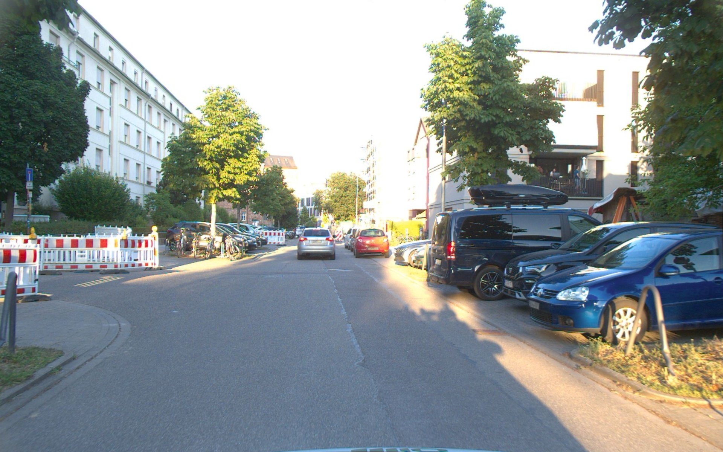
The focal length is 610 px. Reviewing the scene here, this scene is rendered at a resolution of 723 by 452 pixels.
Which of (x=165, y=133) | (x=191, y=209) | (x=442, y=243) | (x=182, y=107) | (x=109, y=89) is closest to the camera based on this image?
(x=442, y=243)

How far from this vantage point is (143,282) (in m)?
16.5

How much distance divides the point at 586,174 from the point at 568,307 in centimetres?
3450

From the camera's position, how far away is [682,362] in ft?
21.7

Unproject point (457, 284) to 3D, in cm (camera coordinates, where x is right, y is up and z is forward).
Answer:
(194, -128, 1306)

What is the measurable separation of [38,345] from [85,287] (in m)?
8.06

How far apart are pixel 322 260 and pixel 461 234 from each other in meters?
16.2

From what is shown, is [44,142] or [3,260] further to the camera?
[44,142]

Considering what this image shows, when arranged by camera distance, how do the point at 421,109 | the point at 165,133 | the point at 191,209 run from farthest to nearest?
1. the point at 165,133
2. the point at 191,209
3. the point at 421,109

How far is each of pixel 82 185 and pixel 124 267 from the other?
1925 cm

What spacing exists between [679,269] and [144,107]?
57794 mm

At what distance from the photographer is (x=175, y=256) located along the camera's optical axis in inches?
1059

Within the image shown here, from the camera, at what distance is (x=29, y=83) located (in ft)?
82.0

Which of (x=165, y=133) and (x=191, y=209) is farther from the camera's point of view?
(x=165, y=133)

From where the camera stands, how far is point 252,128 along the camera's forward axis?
91.5 ft

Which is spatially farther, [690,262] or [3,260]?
[3,260]

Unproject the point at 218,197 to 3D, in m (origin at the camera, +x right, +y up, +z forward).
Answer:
(-6.85, 1.11, 27.92)

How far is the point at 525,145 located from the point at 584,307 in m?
10.5

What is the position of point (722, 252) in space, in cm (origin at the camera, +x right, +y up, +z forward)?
(573, -46, 983)

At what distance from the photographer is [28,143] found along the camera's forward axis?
951 inches

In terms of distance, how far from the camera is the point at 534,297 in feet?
29.5

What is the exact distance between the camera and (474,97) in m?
17.8

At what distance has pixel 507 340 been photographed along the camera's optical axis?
8.75m
